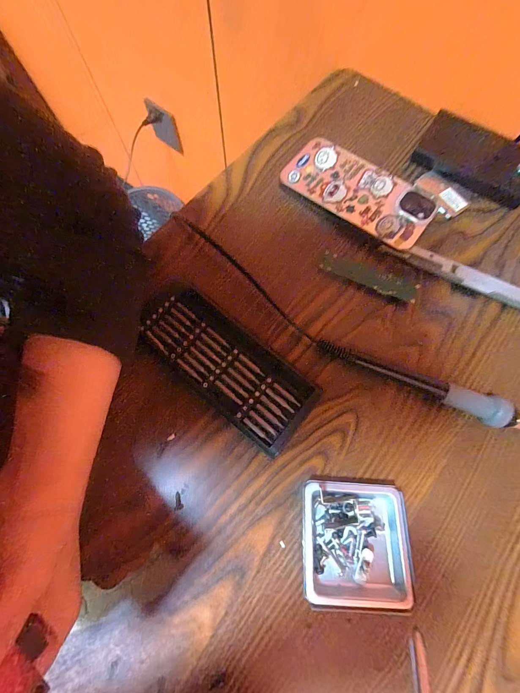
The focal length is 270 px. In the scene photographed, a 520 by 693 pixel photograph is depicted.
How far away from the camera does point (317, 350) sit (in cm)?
23.2

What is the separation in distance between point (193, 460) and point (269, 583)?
98mm

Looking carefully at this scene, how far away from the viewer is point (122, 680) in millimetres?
175

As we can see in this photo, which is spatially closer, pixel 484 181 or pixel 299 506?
pixel 299 506

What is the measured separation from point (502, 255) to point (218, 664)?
39.4 centimetres

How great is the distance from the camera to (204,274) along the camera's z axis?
0.24 metres

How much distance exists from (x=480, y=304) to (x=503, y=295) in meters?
0.02

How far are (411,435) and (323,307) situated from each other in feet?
0.41

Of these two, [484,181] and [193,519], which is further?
[484,181]

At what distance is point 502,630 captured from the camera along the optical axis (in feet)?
0.60

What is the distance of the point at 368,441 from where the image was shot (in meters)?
0.21

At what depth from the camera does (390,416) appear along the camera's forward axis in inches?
8.61

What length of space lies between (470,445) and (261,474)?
16.4 cm

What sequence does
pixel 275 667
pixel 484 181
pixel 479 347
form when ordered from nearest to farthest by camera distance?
pixel 275 667
pixel 479 347
pixel 484 181

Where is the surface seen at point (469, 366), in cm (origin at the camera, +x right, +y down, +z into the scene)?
(17.7, 1.7, 23.1)

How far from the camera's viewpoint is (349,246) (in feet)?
0.82

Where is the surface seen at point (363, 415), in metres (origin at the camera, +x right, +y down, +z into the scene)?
(0.082, 0.055, 0.219)

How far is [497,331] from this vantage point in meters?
0.24

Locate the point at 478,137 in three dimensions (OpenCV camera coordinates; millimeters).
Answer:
(201, -192, 252)

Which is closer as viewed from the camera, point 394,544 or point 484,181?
point 394,544

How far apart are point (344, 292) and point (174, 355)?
0.510 feet

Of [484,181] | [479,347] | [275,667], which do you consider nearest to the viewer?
[275,667]

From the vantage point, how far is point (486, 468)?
0.21 m
